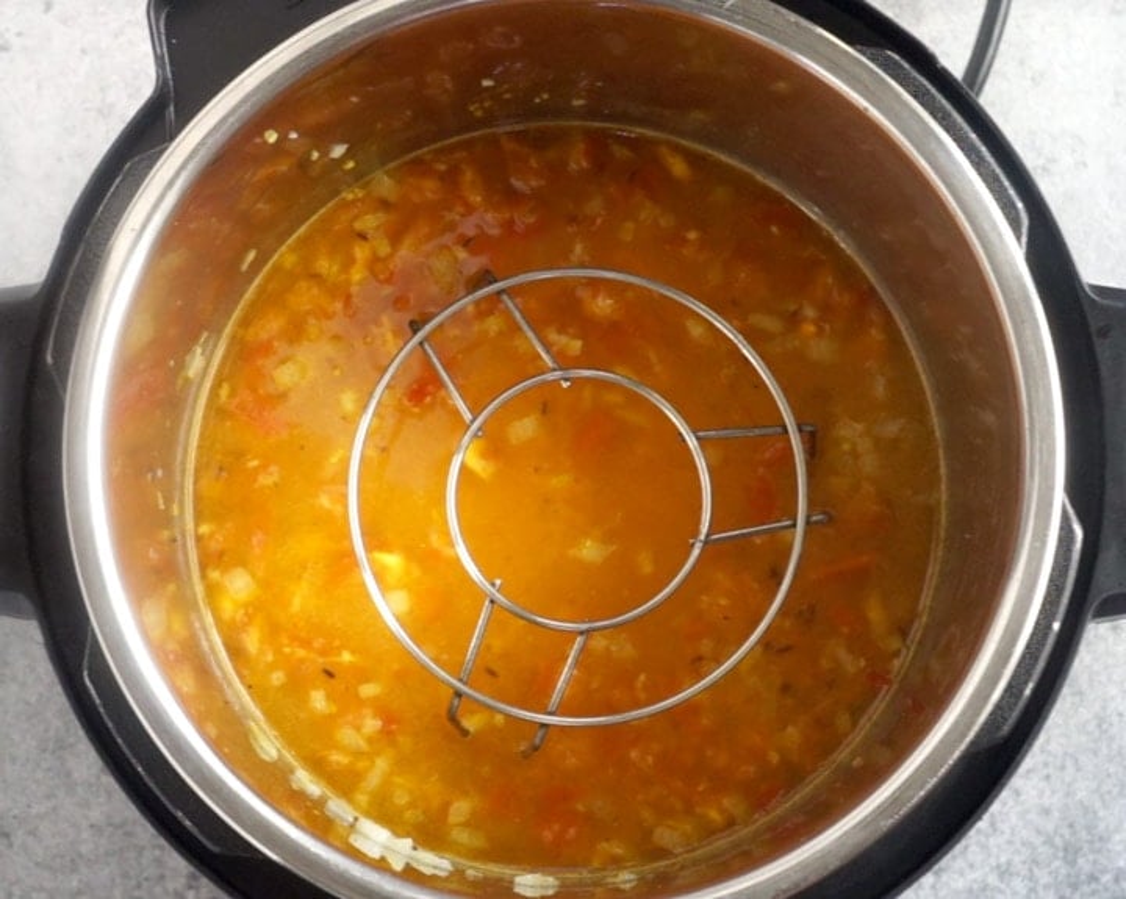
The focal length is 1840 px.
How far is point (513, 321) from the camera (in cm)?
53.8
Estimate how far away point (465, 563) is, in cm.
51.7
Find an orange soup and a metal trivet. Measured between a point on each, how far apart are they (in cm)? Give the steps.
Orange soup: pixel (562, 502), depth ≈ 53.2 cm
Metal trivet: pixel (493, 587), depth ≈ 52.8 cm
Gap in the image plane ≈ 3.1 cm
Depth gap = 53.2 - 52.8 = 0.4 cm
Straight-line distance = sqrt(gap in the image plane^2 + depth gap^2) = sqrt(3.1^2 + 0.4^2) = 3.1 cm
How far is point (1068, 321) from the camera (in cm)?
47.7
